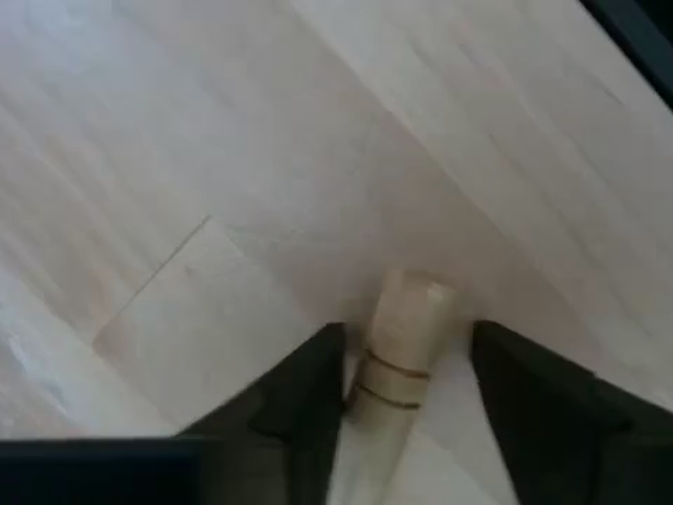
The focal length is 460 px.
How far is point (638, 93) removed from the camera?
8.6 centimetres

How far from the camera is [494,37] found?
8.8 centimetres

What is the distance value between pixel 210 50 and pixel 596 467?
0.100 meters

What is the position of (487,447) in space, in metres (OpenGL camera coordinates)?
(0.035, -0.045, -0.102)

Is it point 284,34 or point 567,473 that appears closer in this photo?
point 567,473

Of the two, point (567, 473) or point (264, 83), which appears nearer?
point (567, 473)

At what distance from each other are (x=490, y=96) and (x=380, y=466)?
0.268 ft

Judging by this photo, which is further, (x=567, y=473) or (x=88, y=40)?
(x=88, y=40)

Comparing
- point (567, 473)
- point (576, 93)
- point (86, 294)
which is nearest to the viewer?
point (567, 473)

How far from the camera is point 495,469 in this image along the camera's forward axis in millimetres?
103

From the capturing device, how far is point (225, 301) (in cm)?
10.6

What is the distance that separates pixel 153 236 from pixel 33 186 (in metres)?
0.030

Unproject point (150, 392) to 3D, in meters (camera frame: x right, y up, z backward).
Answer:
(-0.045, -0.034, -0.112)

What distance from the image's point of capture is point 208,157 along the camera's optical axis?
0.330 feet

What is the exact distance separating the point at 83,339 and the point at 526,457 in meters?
0.101

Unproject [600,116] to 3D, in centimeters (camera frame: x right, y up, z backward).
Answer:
(5.3, 2.7, -8.8)

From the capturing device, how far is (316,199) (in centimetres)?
9.9

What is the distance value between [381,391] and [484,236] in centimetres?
3.9

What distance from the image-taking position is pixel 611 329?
0.095 metres

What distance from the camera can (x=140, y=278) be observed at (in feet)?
0.353

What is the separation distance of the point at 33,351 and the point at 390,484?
0.092m

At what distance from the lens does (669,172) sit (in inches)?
3.46

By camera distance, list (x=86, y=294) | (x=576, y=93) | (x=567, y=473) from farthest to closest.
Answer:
(x=86, y=294), (x=576, y=93), (x=567, y=473)
